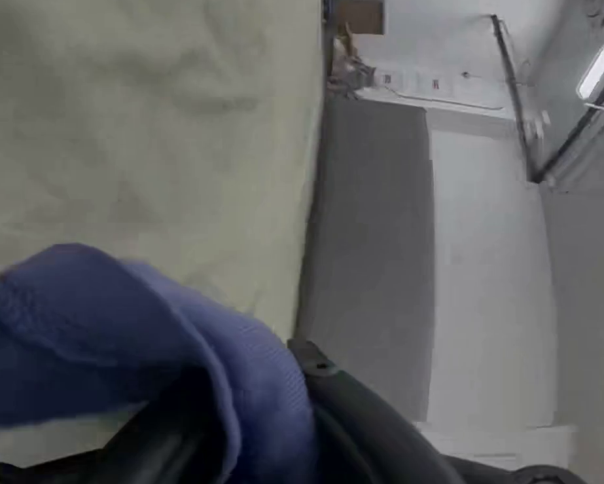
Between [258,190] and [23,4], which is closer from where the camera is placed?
[23,4]

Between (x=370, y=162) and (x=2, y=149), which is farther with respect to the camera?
(x=370, y=162)

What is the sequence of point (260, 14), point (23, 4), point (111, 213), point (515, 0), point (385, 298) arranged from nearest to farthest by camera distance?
point (23, 4) → point (111, 213) → point (260, 14) → point (385, 298) → point (515, 0)

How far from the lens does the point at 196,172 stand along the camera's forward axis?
347 mm

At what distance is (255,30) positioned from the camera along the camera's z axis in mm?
479

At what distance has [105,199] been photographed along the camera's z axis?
0.684 ft

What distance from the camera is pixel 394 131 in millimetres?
1578

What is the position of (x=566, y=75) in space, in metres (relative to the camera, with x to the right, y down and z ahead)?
(5.509, -3.082, 5.877)

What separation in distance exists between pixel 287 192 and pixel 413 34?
8.050 metres

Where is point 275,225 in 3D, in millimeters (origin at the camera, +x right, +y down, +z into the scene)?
(-55, -33, 771)

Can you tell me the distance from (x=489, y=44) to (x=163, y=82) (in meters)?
9.144

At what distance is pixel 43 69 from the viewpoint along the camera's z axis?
0.135m

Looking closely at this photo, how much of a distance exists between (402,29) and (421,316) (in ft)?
25.447

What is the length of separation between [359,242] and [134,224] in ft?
3.863

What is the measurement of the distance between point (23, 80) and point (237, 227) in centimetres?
39.1

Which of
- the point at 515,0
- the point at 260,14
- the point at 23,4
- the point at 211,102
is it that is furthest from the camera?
the point at 515,0

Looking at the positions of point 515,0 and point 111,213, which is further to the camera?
point 515,0

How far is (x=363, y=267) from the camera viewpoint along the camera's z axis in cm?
133.7

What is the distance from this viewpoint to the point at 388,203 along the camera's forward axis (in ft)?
4.706

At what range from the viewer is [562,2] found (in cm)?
552.8

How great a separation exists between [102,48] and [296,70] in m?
0.785

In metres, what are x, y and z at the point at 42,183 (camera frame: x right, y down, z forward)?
(-0.127, -0.025, 0.152)

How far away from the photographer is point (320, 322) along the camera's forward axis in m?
1.264
